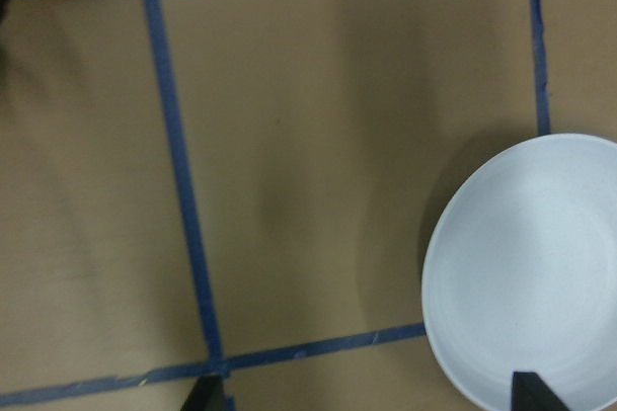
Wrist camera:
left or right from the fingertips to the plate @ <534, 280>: Right
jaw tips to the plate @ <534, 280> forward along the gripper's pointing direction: 18 centimeters
